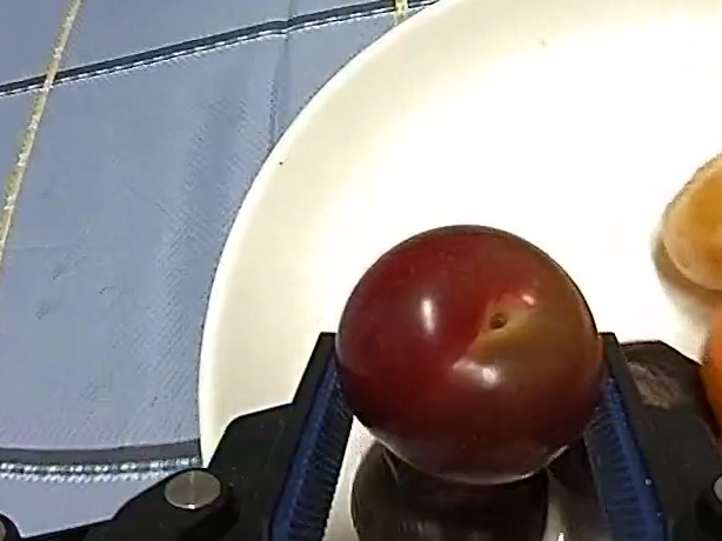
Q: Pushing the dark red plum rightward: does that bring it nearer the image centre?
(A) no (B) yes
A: A
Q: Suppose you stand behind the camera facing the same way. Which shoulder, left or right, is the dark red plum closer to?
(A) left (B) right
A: B
